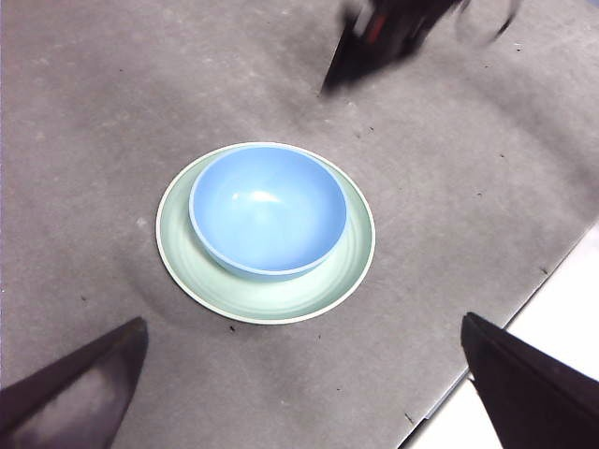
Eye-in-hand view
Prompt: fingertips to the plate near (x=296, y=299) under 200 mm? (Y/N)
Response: N

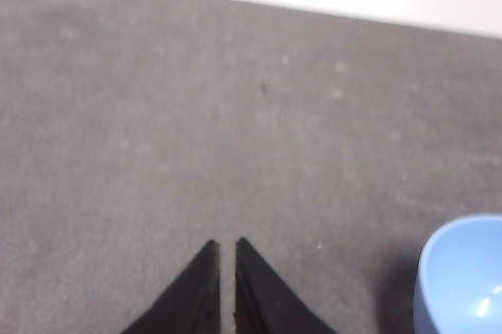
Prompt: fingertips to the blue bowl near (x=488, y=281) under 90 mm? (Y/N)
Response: N

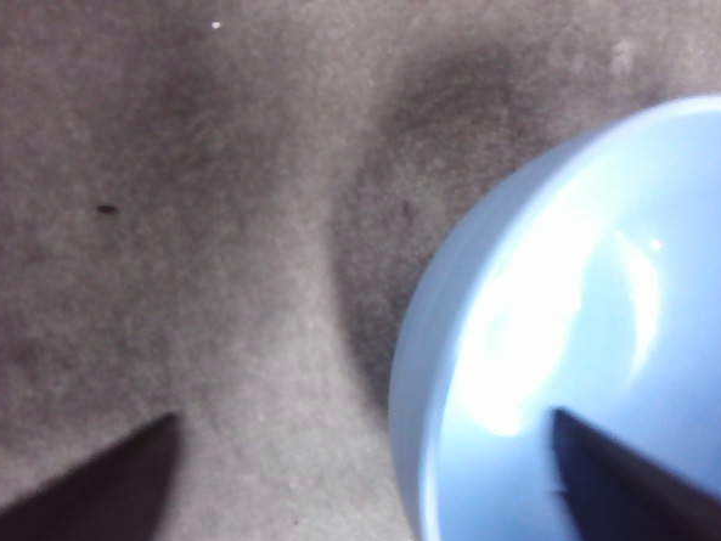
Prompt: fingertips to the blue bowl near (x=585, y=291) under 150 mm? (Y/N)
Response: Y

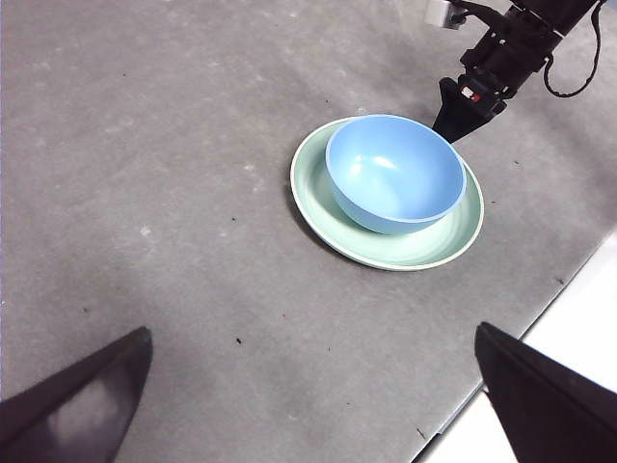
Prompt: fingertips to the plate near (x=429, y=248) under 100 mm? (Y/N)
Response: N

